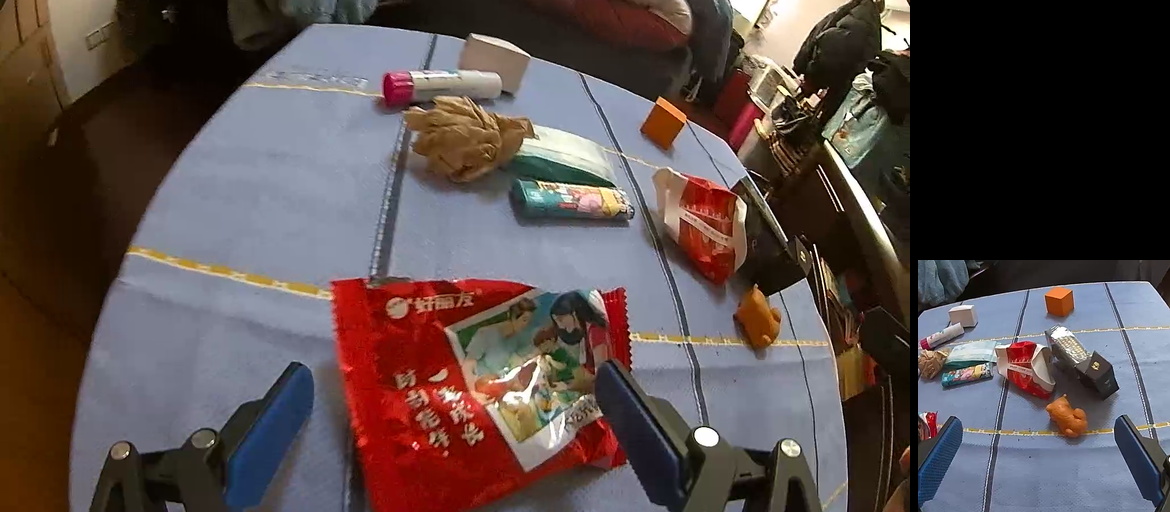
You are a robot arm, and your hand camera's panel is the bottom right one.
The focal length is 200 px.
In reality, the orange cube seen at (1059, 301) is 4.8 centimeters wide.
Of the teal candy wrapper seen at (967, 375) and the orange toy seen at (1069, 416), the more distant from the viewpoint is the teal candy wrapper.
